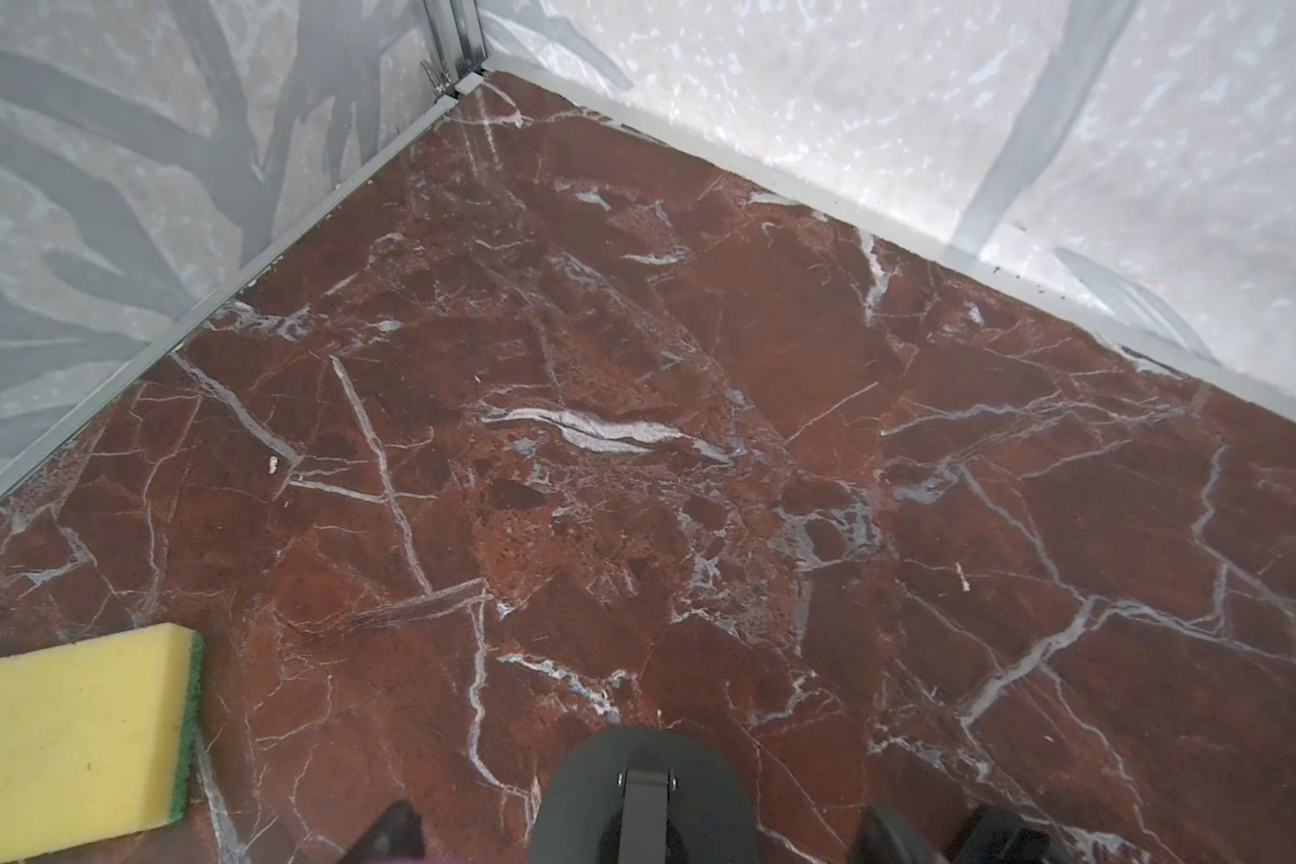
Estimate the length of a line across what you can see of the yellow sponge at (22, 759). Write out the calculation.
True span ≈ 7.3 cm
Opposite edges: (2, 657), (41, 854)
Apparent span = √((41 - 2)² + (854 - 657)²) = 201 px
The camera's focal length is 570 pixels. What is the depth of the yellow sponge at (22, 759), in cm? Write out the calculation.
Depth = focal length · true span / apparent span = 570 · 7.3 / 201 = 20.7 cm
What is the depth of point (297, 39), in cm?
36.0
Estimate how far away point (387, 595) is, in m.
0.25
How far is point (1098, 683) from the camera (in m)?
0.23
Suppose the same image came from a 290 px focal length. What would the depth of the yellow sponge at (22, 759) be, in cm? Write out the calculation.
Depth = focal length · true span / apparent span = 290 · 7.3 / 201 = 10.5 cm
